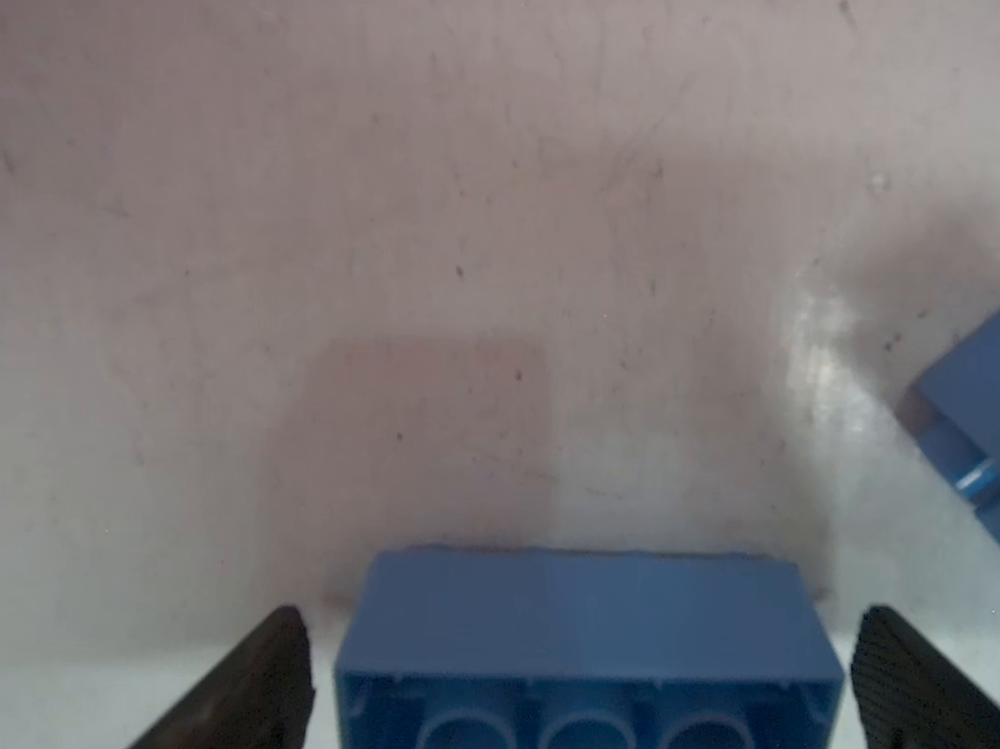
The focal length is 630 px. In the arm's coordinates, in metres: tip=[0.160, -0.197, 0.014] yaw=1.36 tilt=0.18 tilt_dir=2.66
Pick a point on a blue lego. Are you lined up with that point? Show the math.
Blue lego: at (580, 700)
Going straight down, the gripper lands at: (577, 654)
Error right in the image: about 0.000 m
Error up in the image: about 0.004 m
Image right, in the arm's axes = (cos(yaw), sin(yaw)) = (cos(1.36), sin(1.36)) = (0.209, 0.978)
Image up, in the arm's axes = (-sin(yaw), cos(yaw)) = (-0.978, 0.209)
Move = error right * image right + error up * image up = 0.000 * (0.209, 0.978) + 0.004 * (-0.978, 0.209) = (-0.004, 0.001) m
Target = tip + move = (0.160, -0.197) + (-0.004, 0.001) = (0.156, -0.196) m
Distance to move = sqrt((-0.004)^2 + 0.001^2) = 0.004 m
Lined up (within 0.02 m)? 0.004 < 0.02, so yes
